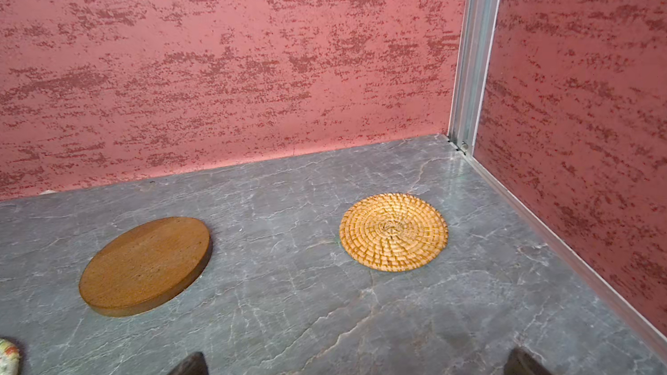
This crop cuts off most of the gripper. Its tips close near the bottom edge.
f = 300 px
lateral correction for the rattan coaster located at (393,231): Right
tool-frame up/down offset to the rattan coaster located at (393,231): 7.6 centimetres down
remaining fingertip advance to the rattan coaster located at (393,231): 19.4 centimetres
